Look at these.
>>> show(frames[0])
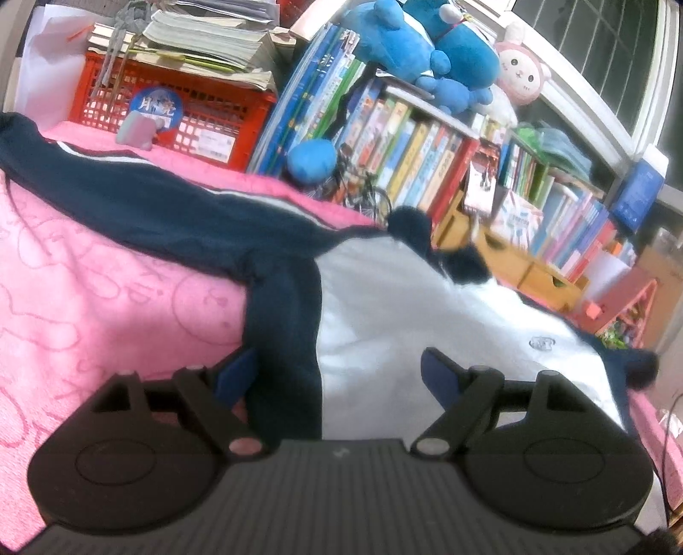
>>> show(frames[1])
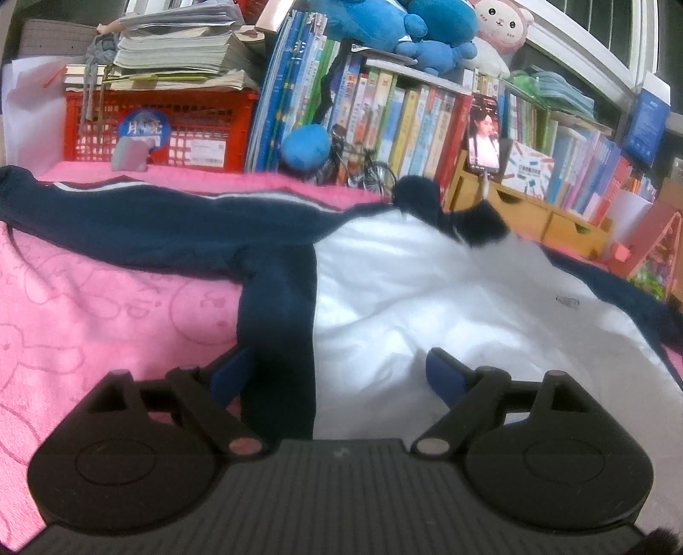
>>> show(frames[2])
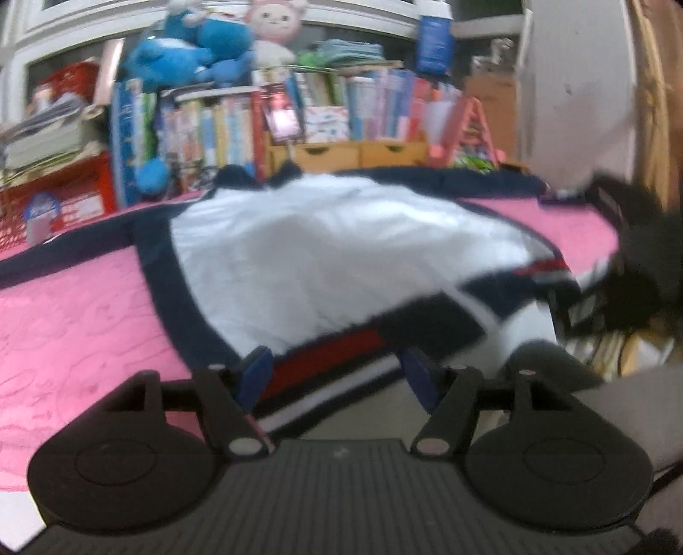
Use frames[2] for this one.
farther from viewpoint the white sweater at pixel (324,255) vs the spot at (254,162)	the spot at (254,162)
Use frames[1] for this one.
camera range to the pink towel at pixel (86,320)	5 inches
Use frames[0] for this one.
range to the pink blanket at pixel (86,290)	5 inches
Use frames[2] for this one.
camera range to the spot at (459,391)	3 inches
